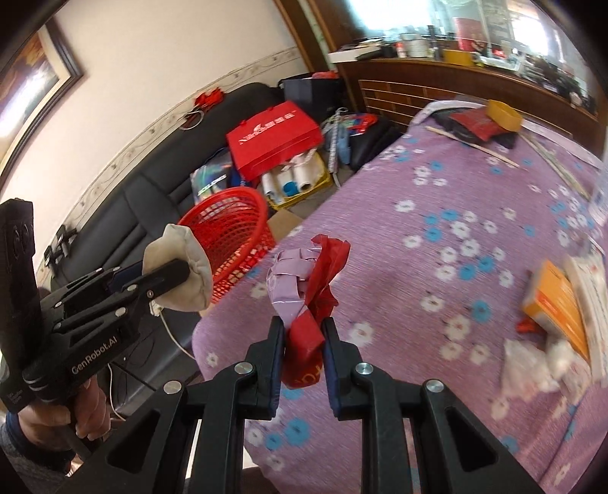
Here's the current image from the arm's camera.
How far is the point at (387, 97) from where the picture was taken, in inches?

Approx. 31.8 in.

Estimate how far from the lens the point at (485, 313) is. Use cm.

Approx. 16.8 cm.

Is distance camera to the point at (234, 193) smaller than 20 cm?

Nope.

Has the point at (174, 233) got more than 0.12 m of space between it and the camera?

Yep.

